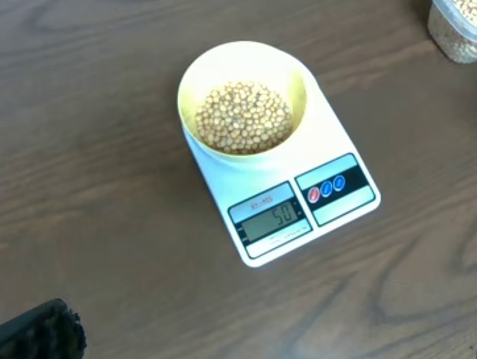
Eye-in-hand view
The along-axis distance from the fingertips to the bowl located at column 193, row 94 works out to 33 centimeters.
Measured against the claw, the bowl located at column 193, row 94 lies left.
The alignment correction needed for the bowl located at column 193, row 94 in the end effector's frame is 9 centimeters left and 3 centimeters down.
